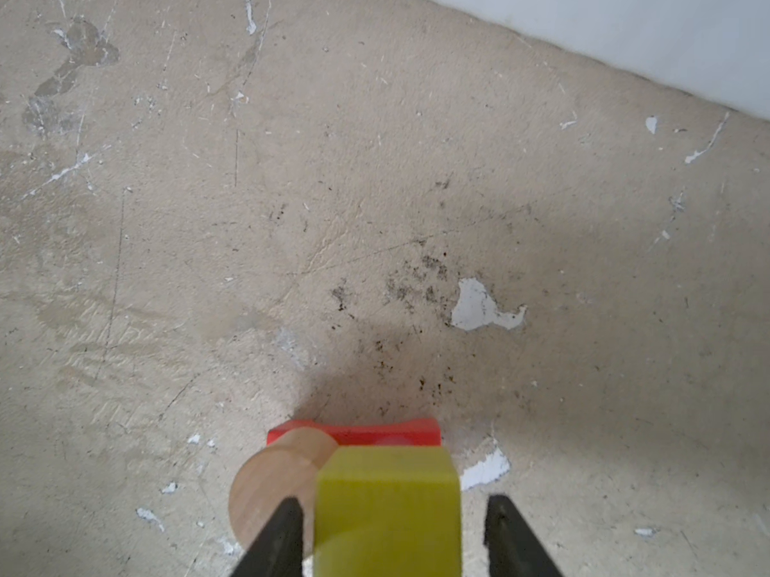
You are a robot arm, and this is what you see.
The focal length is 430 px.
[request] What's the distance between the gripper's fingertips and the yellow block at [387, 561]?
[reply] around 0.9 cm
